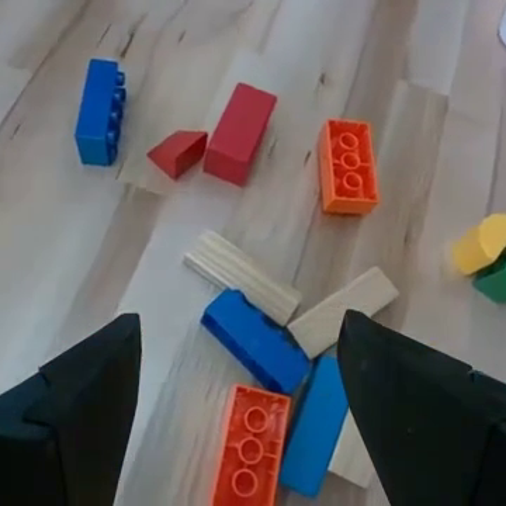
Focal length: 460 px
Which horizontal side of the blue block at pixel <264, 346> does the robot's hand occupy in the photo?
Left.

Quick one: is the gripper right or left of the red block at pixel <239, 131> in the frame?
Left.

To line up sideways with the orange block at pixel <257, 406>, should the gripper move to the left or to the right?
Right.

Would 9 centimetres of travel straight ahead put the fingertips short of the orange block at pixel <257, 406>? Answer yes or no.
Yes.

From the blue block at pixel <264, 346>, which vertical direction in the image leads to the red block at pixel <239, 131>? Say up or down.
Up.

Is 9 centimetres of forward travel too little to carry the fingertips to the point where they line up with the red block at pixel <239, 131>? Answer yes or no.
Yes.

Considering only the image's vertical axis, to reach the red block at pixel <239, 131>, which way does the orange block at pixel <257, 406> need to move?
Up.

